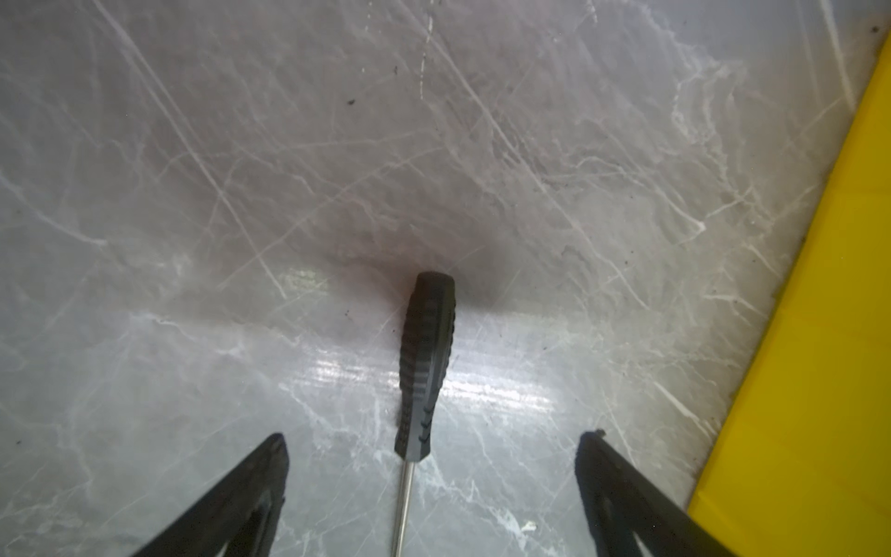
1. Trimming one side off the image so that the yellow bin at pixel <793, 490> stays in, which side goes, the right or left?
left
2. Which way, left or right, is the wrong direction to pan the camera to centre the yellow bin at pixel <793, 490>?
left
